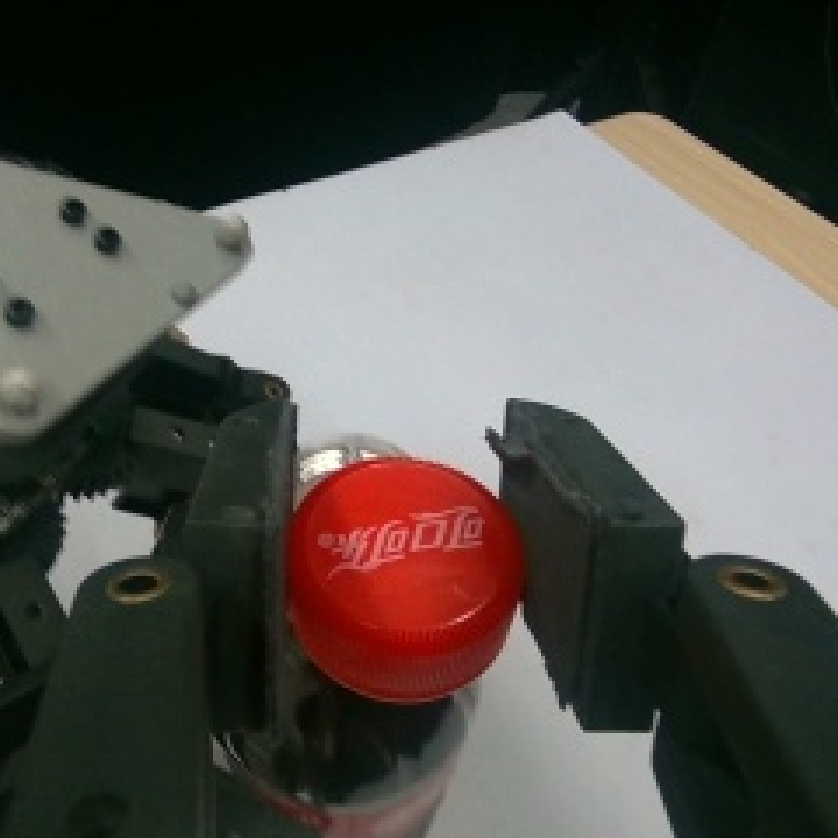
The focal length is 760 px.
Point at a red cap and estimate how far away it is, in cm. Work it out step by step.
Position in the image: (406, 574)
Endpoints: (405, 459), (405, 700)
Apparent span = 700 − 459 = 241 px
Real span ≈ 3.0 cm
Depth = focal length × real span / apparent span = 760 × 3.0 / 241 = 9.5 cm
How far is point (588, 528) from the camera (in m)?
0.075
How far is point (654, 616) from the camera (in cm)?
7.6
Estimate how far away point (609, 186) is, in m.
0.531
